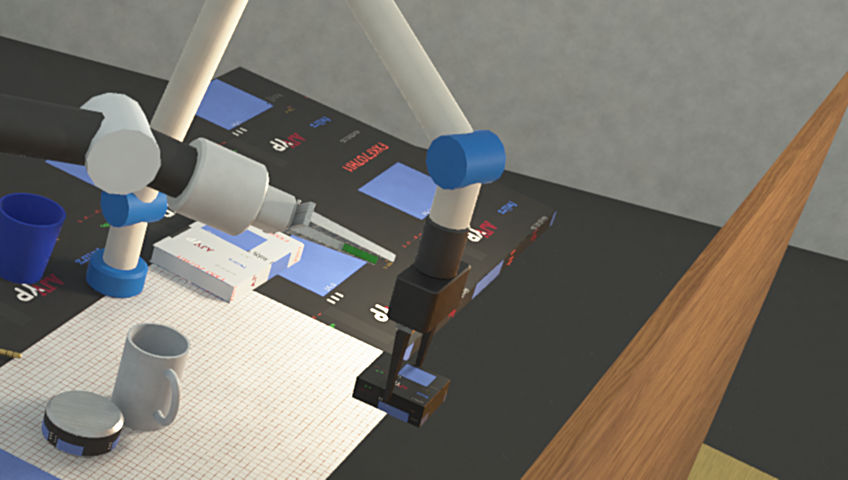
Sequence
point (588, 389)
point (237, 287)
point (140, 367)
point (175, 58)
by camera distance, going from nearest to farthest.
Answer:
1. point (140, 367)
2. point (237, 287)
3. point (588, 389)
4. point (175, 58)

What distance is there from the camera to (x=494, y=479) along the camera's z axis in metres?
3.894

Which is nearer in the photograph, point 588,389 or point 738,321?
point 738,321

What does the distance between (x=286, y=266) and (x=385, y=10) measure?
0.647 metres

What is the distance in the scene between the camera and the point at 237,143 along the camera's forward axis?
9.105ft

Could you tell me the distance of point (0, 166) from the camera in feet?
14.745

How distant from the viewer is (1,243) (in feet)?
7.271

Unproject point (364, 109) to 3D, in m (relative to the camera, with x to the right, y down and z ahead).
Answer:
(-0.174, -0.381, 5.294)

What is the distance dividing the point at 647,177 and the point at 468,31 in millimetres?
709

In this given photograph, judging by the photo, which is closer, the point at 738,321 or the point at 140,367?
the point at 140,367

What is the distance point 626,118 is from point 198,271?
311.7cm

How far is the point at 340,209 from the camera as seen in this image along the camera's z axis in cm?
267.7

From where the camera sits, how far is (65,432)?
1.943m

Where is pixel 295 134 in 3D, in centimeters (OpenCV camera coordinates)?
(-20.3, -16.7, 286.6)

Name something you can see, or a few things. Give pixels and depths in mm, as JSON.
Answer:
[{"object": "box", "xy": [407, 390], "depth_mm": 1950}, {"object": "can", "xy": [82, 424], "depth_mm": 1954}]

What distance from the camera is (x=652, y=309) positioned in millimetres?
4843

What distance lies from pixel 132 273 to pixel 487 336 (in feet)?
7.380

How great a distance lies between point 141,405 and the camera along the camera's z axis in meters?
2.021
